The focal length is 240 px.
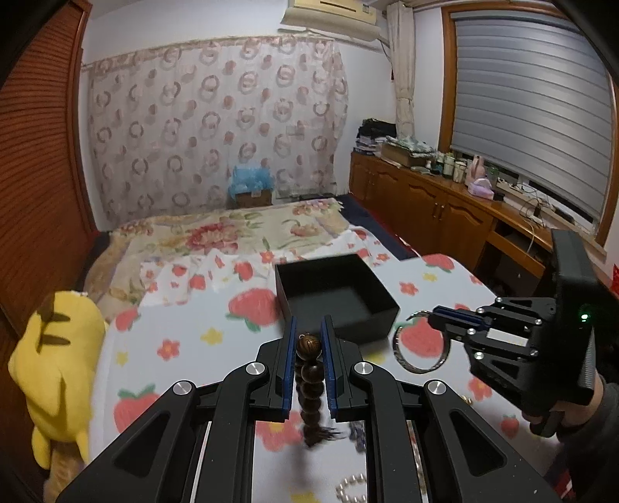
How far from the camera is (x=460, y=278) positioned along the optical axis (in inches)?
16.28

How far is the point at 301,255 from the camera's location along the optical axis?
3.027 ft

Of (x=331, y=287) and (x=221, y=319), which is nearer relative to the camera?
(x=221, y=319)

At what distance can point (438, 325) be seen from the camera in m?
0.197

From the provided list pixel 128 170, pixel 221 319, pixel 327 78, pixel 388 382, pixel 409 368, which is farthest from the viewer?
pixel 327 78

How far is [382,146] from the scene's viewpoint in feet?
5.693

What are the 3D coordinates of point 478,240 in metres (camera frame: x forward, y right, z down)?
(1.123, 0.978, -0.132)

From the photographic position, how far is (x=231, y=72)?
1.375 meters

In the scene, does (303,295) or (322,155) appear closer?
(303,295)

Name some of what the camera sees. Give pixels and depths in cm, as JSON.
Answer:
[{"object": "cuff", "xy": [422, 344], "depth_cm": 28.8}, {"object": "strawberry cloth", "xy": [194, 321], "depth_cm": 30.7}]

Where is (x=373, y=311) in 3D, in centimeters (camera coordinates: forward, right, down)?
(32.4, 9.1, 6.8)

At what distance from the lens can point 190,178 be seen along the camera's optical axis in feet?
5.682

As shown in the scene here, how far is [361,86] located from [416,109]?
0.560 metres

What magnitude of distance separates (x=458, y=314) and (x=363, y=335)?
0.121m

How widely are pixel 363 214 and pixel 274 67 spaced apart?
1.474 meters

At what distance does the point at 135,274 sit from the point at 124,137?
1439 millimetres

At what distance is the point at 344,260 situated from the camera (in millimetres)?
358

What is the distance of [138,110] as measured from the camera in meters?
1.220
